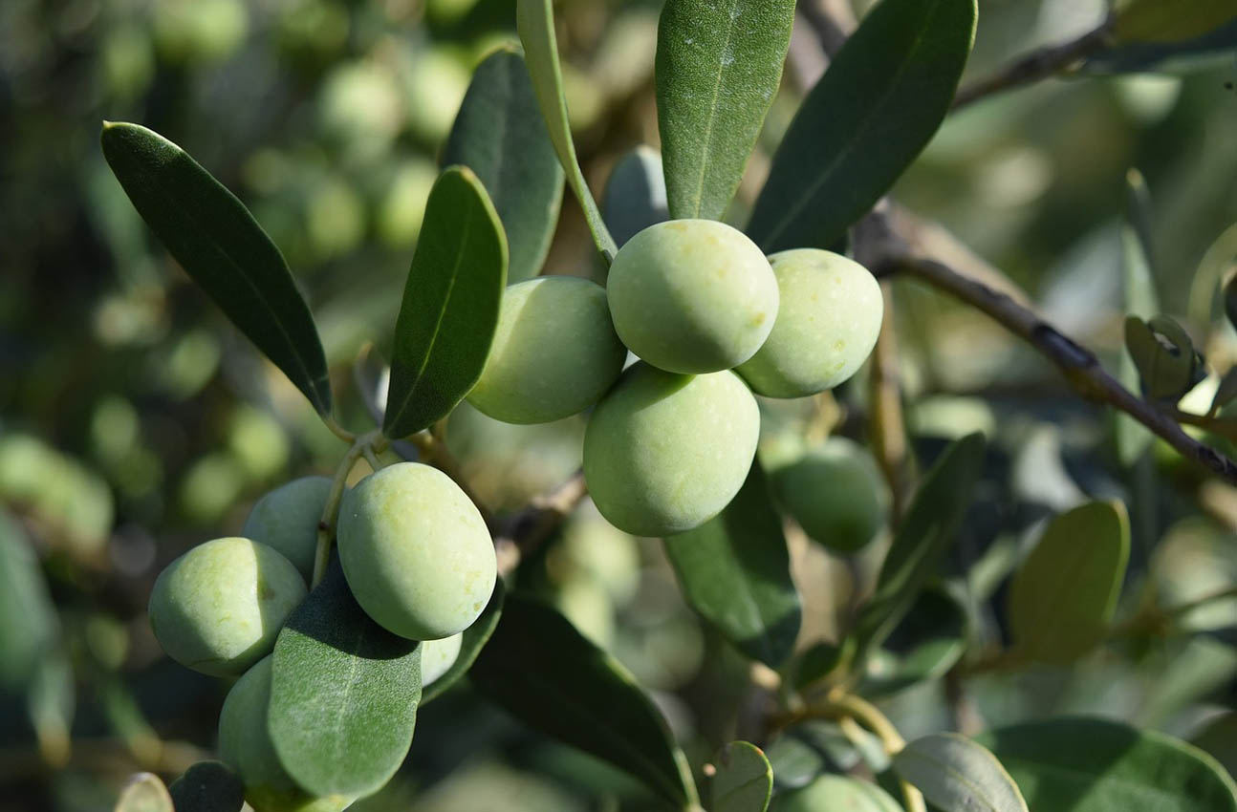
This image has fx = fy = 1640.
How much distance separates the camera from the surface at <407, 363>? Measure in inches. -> Roughly 8.2 inches.
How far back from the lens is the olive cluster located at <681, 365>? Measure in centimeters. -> It's 19.6 centimeters away.
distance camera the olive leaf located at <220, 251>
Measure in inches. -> 8.6 inches, roughly.
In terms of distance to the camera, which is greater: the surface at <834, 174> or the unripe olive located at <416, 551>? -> The surface at <834, 174> is more distant.
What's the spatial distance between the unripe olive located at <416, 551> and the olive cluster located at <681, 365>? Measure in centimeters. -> I get 3.8 centimeters.
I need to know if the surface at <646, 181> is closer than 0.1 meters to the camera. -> no
